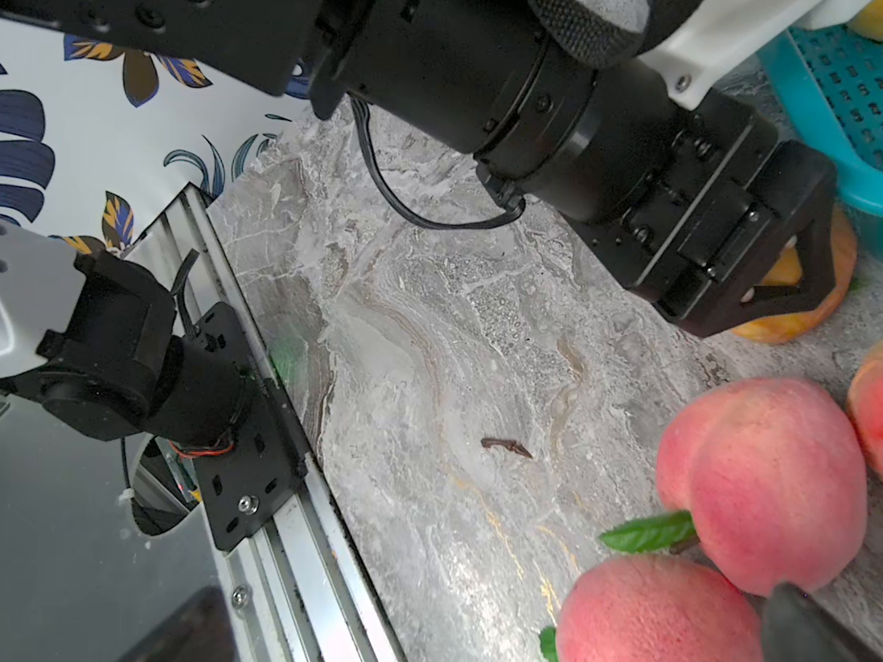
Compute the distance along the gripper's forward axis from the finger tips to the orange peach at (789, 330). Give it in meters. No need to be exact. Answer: 0.16 m
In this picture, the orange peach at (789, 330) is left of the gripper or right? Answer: Right
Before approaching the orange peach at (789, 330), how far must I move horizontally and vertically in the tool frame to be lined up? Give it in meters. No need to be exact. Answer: Right by 0.13 m, down by 0.03 m
